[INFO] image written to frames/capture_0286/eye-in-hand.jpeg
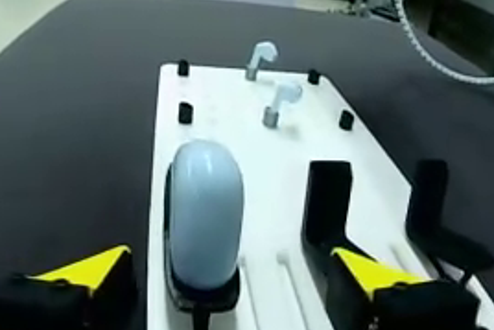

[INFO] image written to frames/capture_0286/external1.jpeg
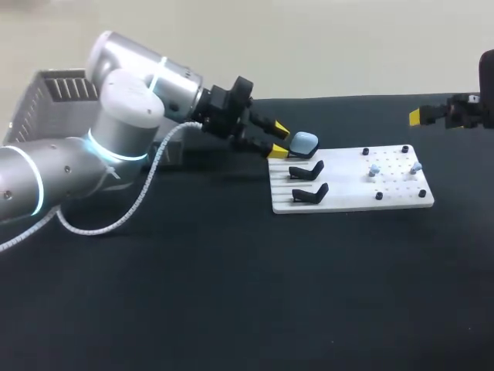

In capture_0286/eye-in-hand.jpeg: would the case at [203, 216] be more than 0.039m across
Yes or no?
No.
